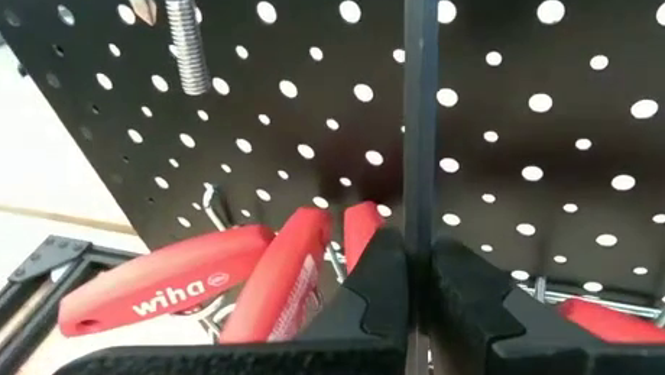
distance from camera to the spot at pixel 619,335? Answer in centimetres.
11.7 cm
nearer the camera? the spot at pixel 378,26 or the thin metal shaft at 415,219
the thin metal shaft at 415,219
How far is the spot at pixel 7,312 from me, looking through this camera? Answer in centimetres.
48.5 cm
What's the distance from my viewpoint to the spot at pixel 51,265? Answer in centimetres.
51.0 cm
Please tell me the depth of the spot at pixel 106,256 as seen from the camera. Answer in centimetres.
51.9 cm
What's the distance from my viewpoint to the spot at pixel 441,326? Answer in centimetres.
8.5 cm
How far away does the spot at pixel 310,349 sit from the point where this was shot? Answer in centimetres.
3.6 cm
